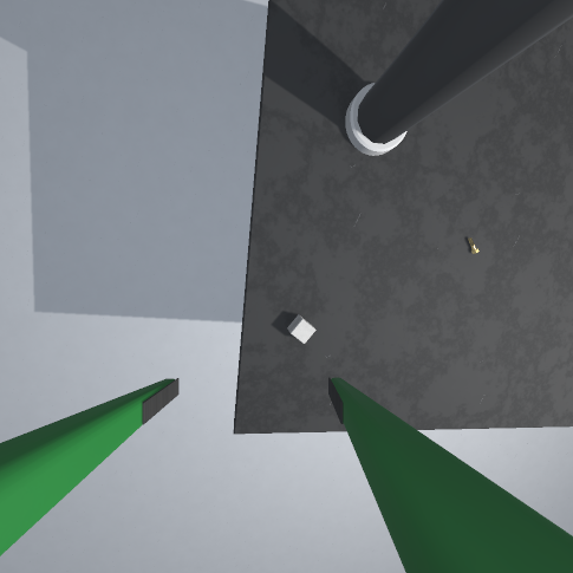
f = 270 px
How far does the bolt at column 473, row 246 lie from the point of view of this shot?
It's 45.2 centimetres away.
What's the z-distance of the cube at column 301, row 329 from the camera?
39.7 centimetres or so.
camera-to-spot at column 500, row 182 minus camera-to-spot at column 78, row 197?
Looks like -56.4 centimetres.
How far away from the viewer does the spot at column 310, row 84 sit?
Looks like 37.8 centimetres.
